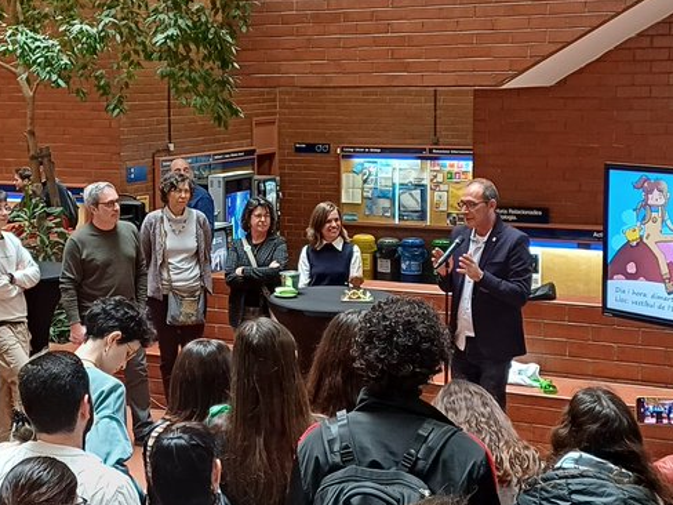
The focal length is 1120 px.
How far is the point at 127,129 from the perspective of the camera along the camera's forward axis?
11.6 m

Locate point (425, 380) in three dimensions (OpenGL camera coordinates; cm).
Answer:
(23, -33, -290)

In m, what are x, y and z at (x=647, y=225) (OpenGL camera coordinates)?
(1.77, 0.16, -6.47)

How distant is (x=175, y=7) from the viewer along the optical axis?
26.7 ft

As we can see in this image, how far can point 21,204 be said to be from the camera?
29.8 feet

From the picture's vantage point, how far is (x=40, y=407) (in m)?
2.94

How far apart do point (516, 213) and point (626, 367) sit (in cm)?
286

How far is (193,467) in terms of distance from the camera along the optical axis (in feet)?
7.85

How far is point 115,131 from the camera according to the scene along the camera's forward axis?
37.6ft

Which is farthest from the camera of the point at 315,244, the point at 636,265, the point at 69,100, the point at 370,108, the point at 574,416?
the point at 370,108

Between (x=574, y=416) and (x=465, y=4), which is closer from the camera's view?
(x=574, y=416)

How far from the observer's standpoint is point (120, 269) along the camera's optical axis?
716 centimetres

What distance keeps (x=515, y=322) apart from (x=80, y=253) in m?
2.79

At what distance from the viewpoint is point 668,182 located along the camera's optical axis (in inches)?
252

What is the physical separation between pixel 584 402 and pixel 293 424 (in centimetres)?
99

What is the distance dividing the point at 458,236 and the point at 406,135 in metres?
8.47

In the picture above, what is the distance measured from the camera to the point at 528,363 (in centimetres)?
713

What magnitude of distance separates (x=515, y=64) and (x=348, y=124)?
24.2 feet

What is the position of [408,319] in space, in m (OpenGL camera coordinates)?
(0.19, -0.17, -2.94)

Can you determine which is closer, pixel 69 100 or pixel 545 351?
pixel 545 351

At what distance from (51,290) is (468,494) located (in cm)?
572

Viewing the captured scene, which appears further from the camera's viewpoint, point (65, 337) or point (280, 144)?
point (280, 144)

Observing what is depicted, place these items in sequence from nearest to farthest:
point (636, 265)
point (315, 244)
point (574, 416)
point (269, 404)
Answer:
point (574, 416) < point (269, 404) < point (636, 265) < point (315, 244)
